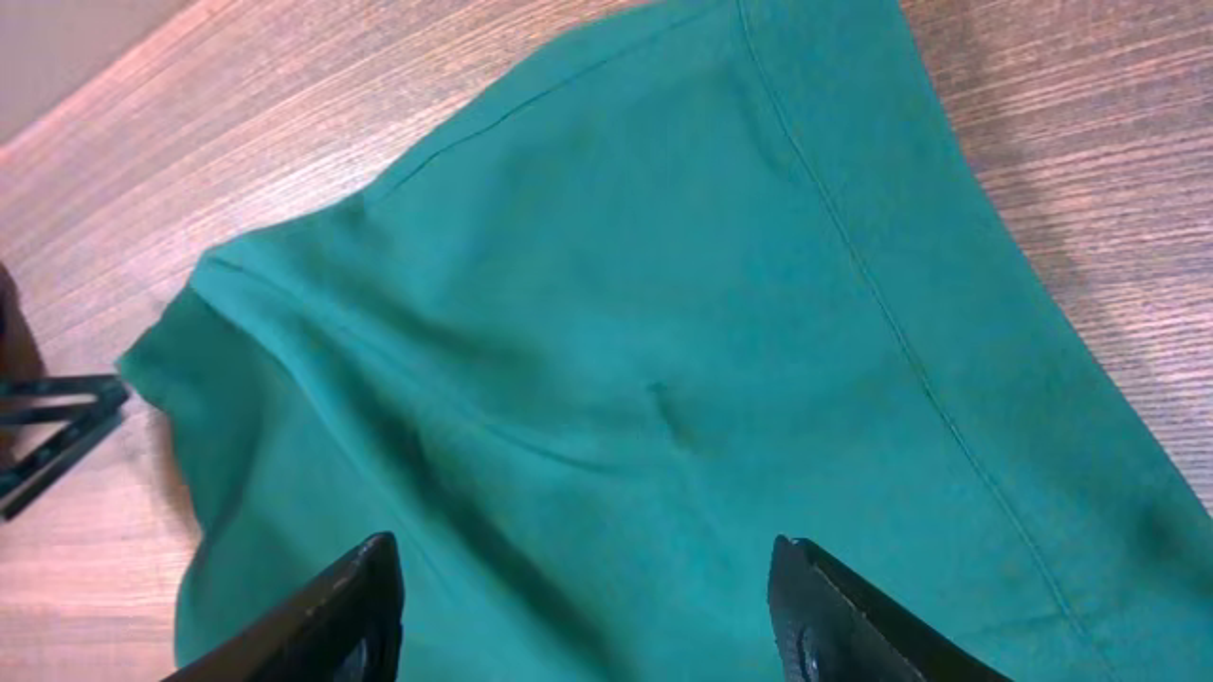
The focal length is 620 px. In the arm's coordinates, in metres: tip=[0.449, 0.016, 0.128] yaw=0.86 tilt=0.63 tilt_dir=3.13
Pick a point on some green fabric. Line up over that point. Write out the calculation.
Green fabric: pixel (668, 332)
Going straight down, the gripper lands at: (764, 453)
Gap right in the image ≈ -0.034 m
Gap up in the image ≈ 0.043 m
Image right, in the arm's axes = (cos(yaw), sin(yaw)) = (cos(0.86), sin(0.86)) = (0.652, 0.758)
Image up, in the arm's axes = (-sin(yaw), cos(yaw)) = (-0.758, 0.652)
Move = gap right · image right + gap up · image up = -0.034 · (0.652, 0.758) + 0.043 · (-0.758, 0.652) = (-0.055, 0.002) m
Goal = tip + move = (0.449, 0.016) + (-0.055, 0.002) = (0.394, 0.018) m
Length of the move = √((-0.055)² + 0.002²) = 0.055 m
Lined up before the move (within 0.02 m)? 0.055 ≥ 0.02, so no
